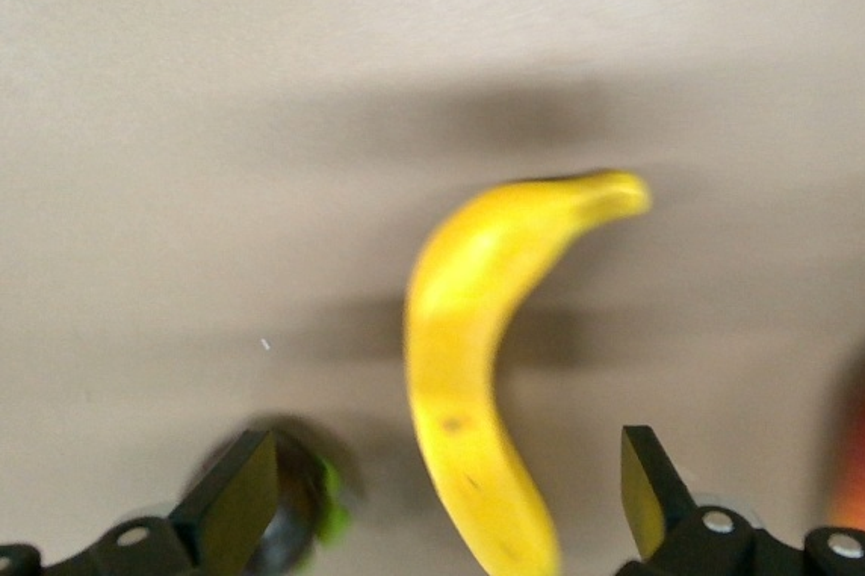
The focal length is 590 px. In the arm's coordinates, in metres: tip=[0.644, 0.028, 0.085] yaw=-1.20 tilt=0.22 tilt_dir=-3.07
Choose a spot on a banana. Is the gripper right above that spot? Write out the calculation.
Banana: at (461, 334)
Going straight down, the gripper lands at: (468, 351)
Gap right in the image ≈ -0.002 m
Gap up in the image ≈ 0.007 m
Image right, in the arm's axes = (cos(yaw), sin(yaw)) = (cos(-1.20), sin(-1.20)) = (0.362, -0.932)
Image up, in the arm's axes = (-sin(yaw), cos(yaw)) = (0.932, 0.362)
Move = gap right × image right + gap up × image up = -0.002 × (0.362, -0.932) + 0.007 × (0.932, 0.362) = (0.006, 0.004) m
Target = tip + move = (0.644, 0.028) + (0.006, 0.004) = (0.650, 0.032) m
Distance to move = √(0.006² + 0.004²) = 0.007 m
Lined up (within 0.02 m)? 0.007 < 0.02, so yes
